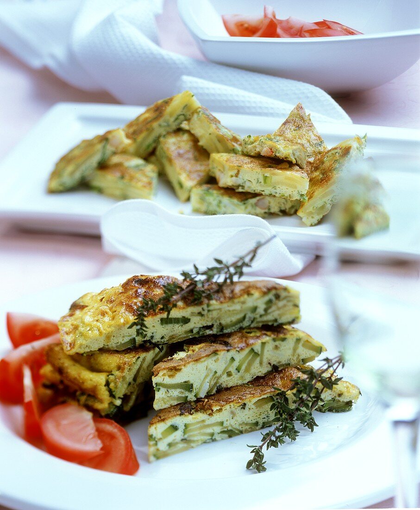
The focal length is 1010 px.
How far back from the lens is the thyme sprig seen at (194, 286)?
Answer: Around 45.2 cm.
Please work out how wide the green herb garnish seen at (296, 408) is.
Answer: Around 2.5 cm.
How far is the frittata slice seen at (183, 320) from where the picture was taken?
Answer: Around 45.9 cm.
For this image, determine the depth of the green herb garnish seen at (296, 408).
Answer: Around 44.4 cm.
Along whichever side is longest, how long is the frittata slice seen at (183, 320)?
Answer: Around 11.0 cm.
